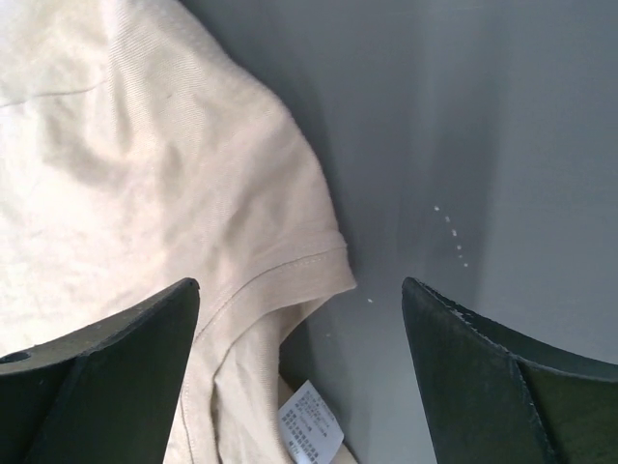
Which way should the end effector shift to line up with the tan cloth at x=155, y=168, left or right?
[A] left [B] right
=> [A]
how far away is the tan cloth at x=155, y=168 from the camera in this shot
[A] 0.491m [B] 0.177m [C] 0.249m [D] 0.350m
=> [B]
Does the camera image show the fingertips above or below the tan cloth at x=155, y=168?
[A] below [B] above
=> [A]
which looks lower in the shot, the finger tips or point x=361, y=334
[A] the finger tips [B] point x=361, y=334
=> [B]
